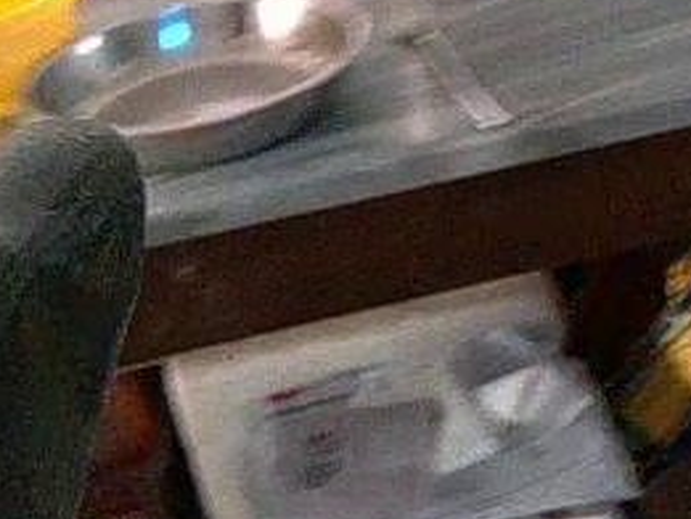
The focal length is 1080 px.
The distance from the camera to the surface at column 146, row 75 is 51.4 centimeters.
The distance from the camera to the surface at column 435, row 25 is 55.3 centimeters.
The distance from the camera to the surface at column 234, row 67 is 51.6 centimeters.
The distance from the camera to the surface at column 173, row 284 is 47.5 centimeters.
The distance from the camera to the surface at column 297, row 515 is 90.0 centimeters.
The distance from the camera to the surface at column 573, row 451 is 90.8 centimeters.
